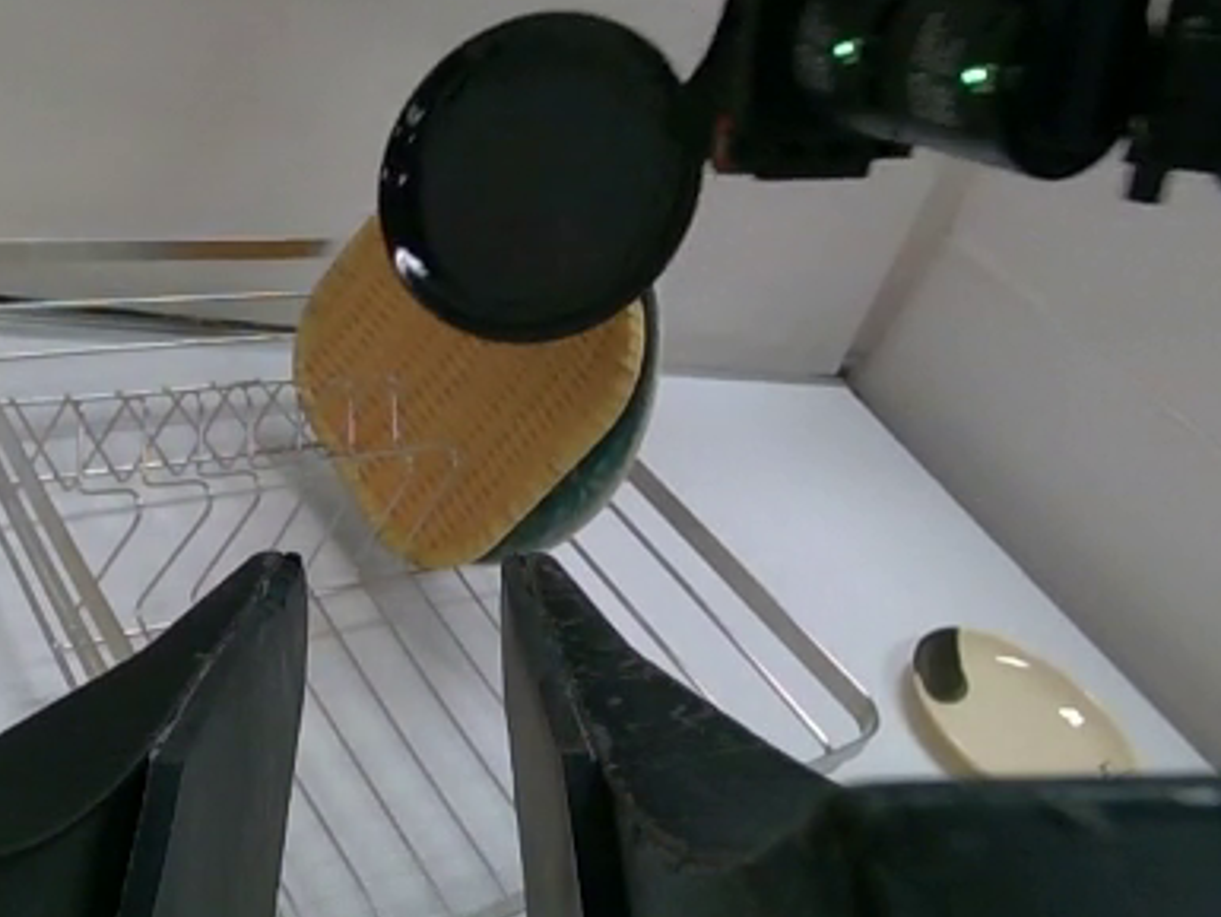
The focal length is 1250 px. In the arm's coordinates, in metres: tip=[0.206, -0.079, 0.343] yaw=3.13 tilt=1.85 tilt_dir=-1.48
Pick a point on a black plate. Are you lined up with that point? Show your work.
Black plate: pixel (540, 166)
Going straight down, the gripper lands: below the picture
Gap right in the picture ~ 0.080 m
Gap up in the picture ~ 0.397 m
Picture right, in the arm's axes = (cos(yaw), sin(yaw)) = (cos(3.13), sin(3.13)) = (-1.000, 0.012)
Picture up, in the arm's axes = (-sin(yaw), cos(yaw)) = (-0.012, -1.000)
Move = gap right * picture right + gap up * picture up = 0.080 * (-1.000, 0.012) + 0.397 * (-0.012, -1.000) = (-0.085, -0.396) m
Target = tip + move = (0.206, -0.079) + (-0.085, -0.396) = (0.121, -0.475) m
Distance to move = sqrt((-0.085)**2 + (-0.396)**2) = 0.405 m
Lined up (within 0.02 m)? 0.405 >= 0.02, so no
